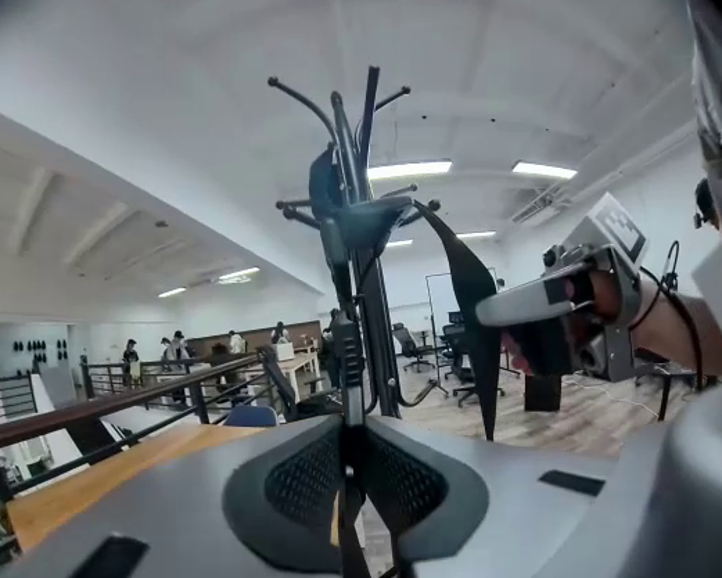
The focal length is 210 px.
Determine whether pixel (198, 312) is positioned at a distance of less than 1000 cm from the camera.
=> Yes
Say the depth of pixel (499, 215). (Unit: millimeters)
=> Approx. 4814 mm
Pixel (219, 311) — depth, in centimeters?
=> Approx. 494.6 cm
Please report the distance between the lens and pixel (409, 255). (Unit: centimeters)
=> Approx. 538.4 cm
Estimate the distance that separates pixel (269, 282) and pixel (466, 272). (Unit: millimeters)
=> Approx. 5654 mm
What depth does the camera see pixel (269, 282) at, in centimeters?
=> Approx. 524.1 cm
